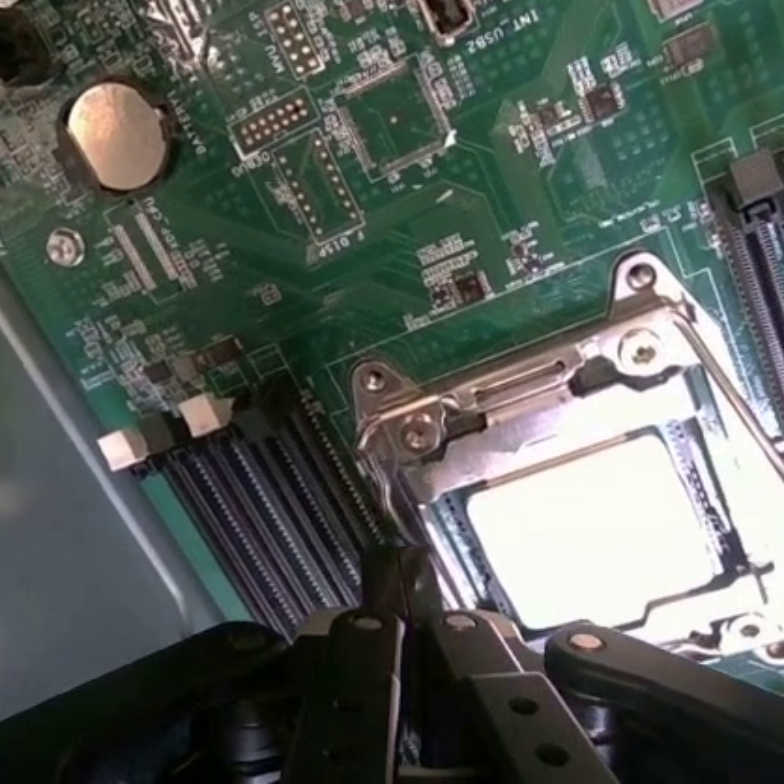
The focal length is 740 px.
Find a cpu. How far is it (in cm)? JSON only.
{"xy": [595, 530], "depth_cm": 15.1}
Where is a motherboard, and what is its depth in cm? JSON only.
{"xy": [528, 167], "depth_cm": 13.5}
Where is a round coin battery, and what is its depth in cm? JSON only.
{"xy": [115, 137], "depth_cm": 13.9}
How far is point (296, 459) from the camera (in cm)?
16.1
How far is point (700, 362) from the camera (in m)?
0.140
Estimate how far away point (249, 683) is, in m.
0.097
